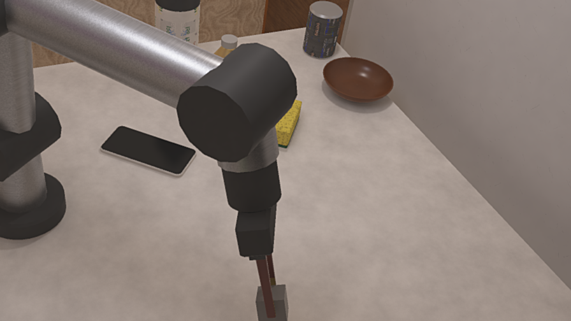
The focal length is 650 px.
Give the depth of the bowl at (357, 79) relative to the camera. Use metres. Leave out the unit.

1.429

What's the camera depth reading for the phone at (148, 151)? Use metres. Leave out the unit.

1.163

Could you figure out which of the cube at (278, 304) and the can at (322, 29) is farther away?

can

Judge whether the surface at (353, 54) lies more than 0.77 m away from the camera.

yes

